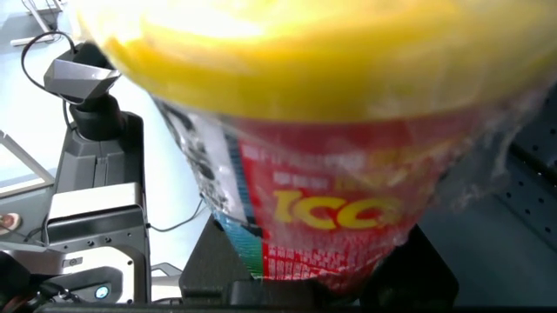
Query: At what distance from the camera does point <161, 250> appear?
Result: Looks like 128.3 cm.
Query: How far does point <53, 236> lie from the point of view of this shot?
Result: It's about 47.0 cm away.
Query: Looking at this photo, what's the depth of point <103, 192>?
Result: It's roughly 51.5 cm from the lens.
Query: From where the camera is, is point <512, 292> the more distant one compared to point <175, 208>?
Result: nope
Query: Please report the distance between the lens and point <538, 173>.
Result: Roughly 33.0 cm from the viewpoint.
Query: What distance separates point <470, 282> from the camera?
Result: 30.3 cm or so.
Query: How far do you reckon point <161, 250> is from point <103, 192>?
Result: Best guess: 87.1 cm.
